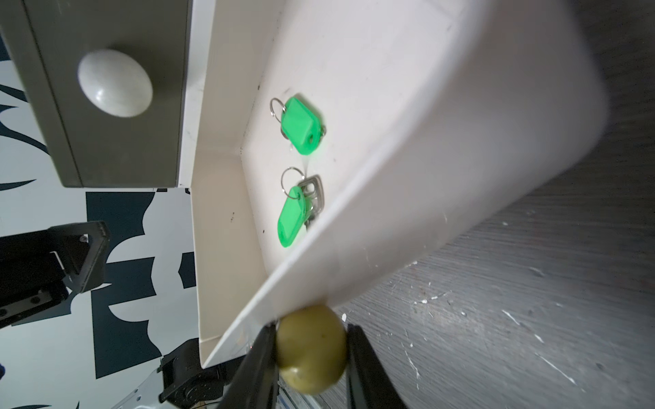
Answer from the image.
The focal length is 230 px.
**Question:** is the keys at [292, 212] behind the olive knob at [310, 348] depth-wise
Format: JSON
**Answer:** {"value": true}

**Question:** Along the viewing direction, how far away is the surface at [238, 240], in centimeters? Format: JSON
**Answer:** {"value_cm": 19.9}

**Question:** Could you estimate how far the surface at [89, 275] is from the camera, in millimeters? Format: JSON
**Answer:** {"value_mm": 217}

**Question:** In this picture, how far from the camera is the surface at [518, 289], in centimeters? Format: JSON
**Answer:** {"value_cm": 12.9}

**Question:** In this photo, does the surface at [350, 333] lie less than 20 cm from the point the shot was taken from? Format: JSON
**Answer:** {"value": true}

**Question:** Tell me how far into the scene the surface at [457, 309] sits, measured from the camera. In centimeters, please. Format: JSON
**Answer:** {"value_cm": 15.6}

